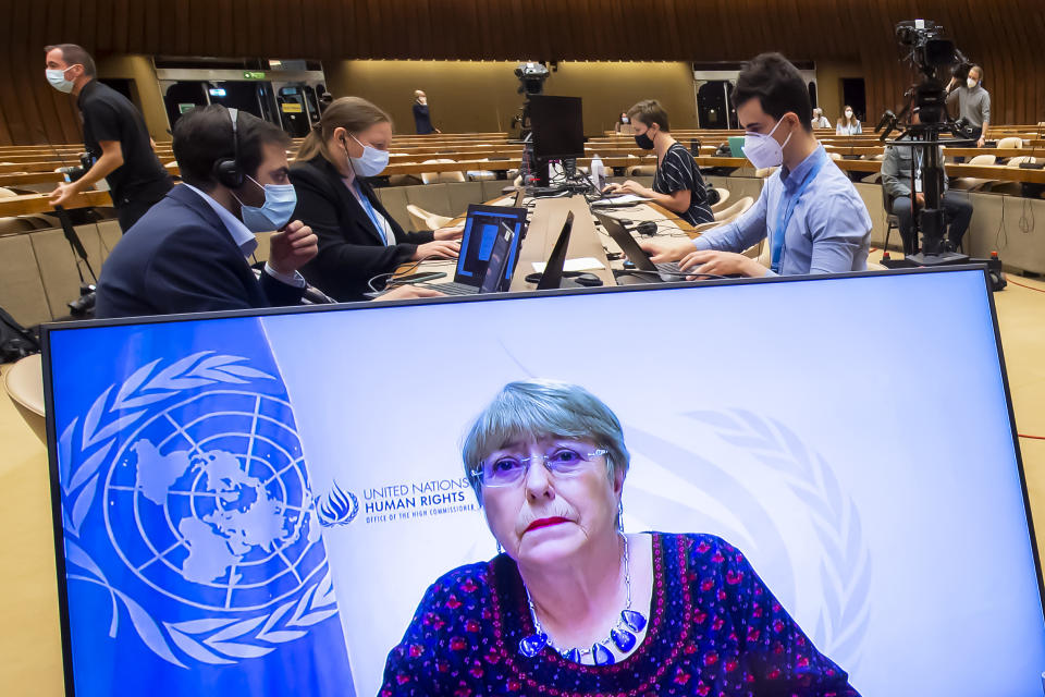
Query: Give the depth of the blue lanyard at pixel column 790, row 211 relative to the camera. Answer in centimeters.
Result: In camera coordinates, the blue lanyard at pixel column 790, row 211 has a depth of 320.3 centimeters.
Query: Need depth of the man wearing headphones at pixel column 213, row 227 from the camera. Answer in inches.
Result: Measured from the camera, the man wearing headphones at pixel column 213, row 227 is 102.9 inches away.
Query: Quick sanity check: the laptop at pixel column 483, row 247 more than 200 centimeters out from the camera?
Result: Yep.
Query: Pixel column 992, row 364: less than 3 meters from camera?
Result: Yep.
